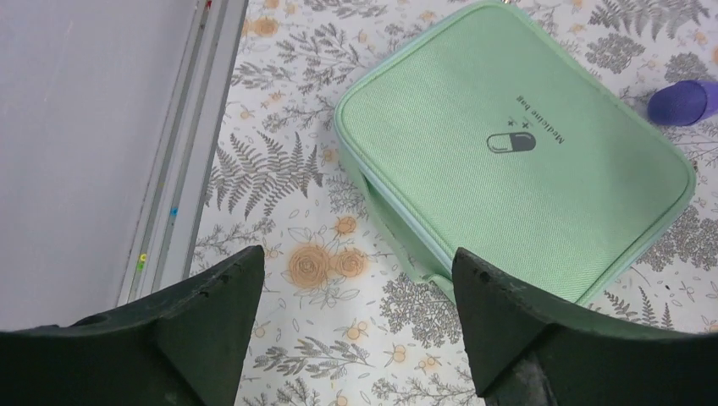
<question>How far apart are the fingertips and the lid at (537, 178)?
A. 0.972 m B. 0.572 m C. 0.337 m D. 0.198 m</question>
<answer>D</answer>
